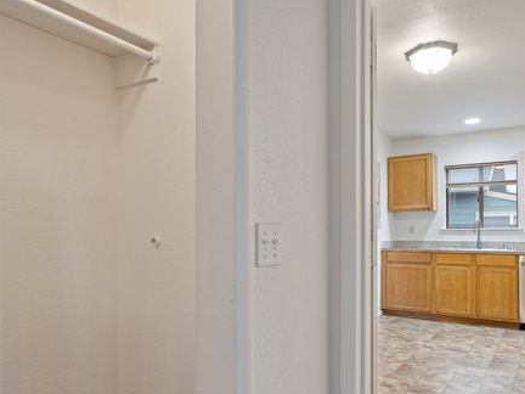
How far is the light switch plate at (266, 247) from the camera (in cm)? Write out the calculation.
Opposite edges: (268, 222), (268, 266)
Physical size ≈ 11.8 cm
Size in pixels = 266 - 222 = 44 px
Focal length ≈ 420 px
Depth = focal length * physical size / size in pixels = 420 * 11.8 / 44 = 112.6 cm
